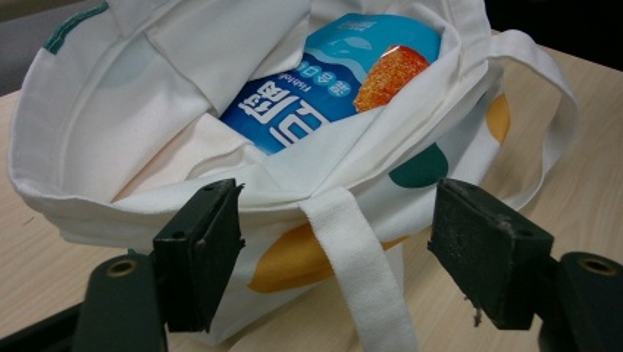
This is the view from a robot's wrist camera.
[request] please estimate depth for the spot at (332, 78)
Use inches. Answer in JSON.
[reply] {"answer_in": 9.6}
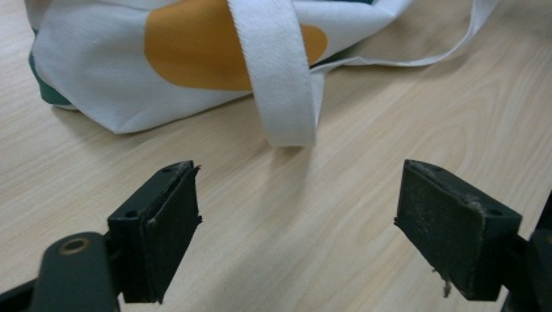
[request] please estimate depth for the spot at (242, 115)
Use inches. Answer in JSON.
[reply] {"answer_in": 7.7}
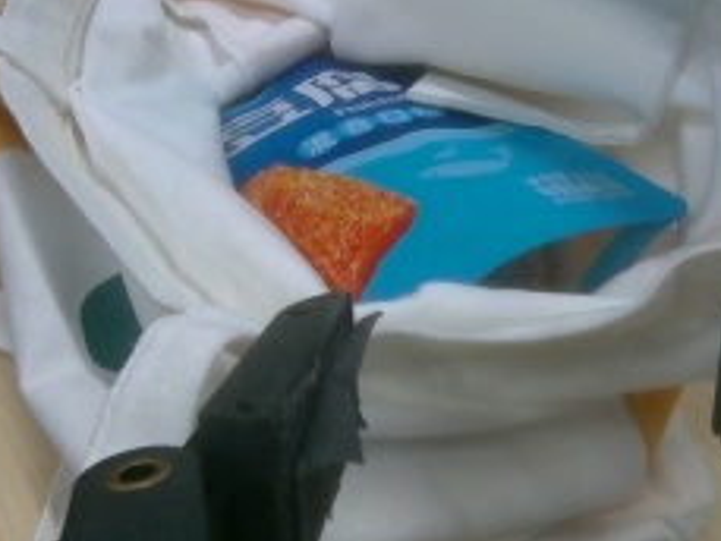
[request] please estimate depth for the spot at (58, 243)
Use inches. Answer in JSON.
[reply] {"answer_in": 10.0}
